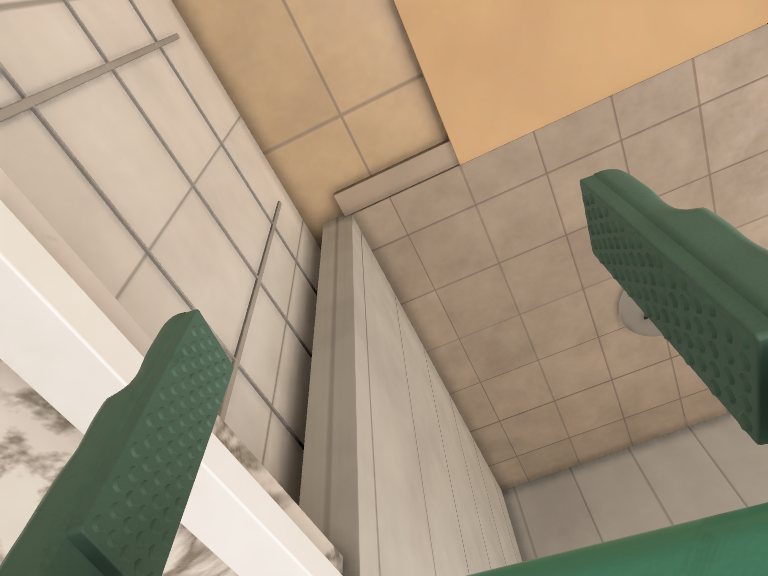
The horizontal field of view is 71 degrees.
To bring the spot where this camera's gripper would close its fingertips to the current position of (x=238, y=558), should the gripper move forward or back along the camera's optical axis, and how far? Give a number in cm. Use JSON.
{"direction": "forward", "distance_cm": 26.9}

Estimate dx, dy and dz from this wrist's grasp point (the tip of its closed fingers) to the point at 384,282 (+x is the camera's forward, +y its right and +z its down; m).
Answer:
(1.207, -0.001, -0.012)

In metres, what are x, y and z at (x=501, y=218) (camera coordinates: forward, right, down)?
(1.338, 0.290, -0.172)

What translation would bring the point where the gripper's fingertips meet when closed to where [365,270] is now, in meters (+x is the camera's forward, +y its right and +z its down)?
(1.043, -0.043, -0.037)

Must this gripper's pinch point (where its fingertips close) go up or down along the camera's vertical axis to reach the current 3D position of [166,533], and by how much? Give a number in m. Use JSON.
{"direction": "down", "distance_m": 0.050}

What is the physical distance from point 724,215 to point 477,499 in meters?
0.949

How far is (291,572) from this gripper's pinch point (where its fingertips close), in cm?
36.9

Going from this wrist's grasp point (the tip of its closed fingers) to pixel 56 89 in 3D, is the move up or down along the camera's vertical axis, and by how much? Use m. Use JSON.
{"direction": "up", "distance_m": 0.215}

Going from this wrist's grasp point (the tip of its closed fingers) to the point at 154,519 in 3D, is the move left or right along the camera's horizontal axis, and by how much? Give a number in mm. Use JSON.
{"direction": "left", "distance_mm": 47}

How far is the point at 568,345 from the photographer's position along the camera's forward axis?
5.112 feet

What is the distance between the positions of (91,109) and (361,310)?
1.752 feet

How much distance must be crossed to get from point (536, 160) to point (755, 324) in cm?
126.6

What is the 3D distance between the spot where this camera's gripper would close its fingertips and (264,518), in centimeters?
32.2

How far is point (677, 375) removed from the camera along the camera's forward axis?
1.644 metres

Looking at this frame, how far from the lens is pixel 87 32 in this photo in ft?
2.322

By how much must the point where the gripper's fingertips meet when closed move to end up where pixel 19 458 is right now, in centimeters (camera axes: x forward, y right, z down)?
(24.2, -26.3, 12.4)

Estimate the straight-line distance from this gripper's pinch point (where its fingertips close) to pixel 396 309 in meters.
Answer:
1.215

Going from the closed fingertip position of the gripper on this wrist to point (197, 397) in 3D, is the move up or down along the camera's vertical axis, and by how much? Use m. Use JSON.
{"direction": "down", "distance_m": 0.029}

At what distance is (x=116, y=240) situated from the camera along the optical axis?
0.592 meters

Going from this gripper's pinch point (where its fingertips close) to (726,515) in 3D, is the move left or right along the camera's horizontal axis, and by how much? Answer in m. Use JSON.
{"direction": "right", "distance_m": 0.025}
